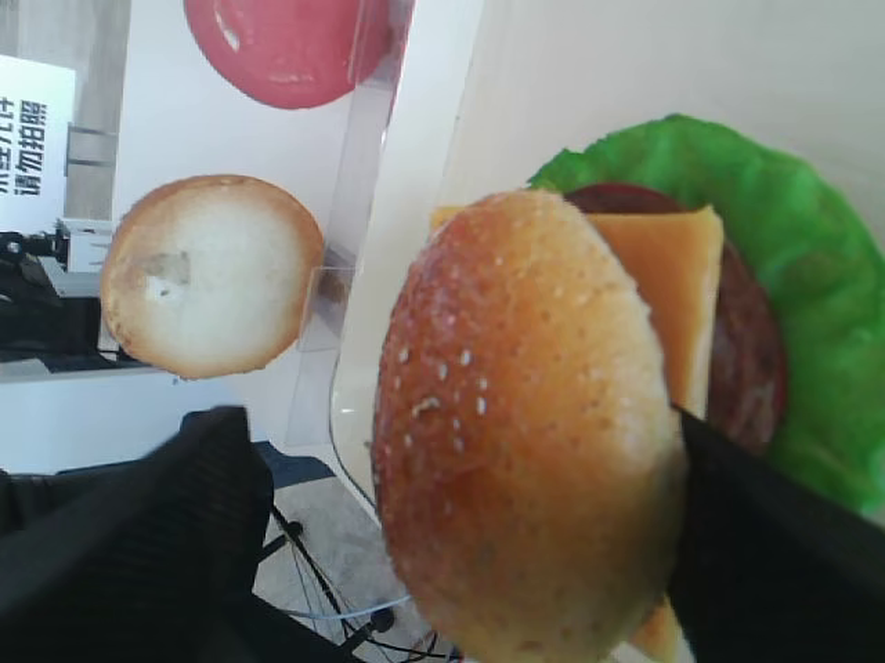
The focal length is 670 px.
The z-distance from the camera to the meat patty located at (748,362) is 133 millimeters.
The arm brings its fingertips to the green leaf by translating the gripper 73 millimeters to the right, 32 millimeters up and 32 millimeters forward.
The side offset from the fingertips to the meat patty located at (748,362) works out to 60 millimeters to the right.
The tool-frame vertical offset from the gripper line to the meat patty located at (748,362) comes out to 10 millimeters up.
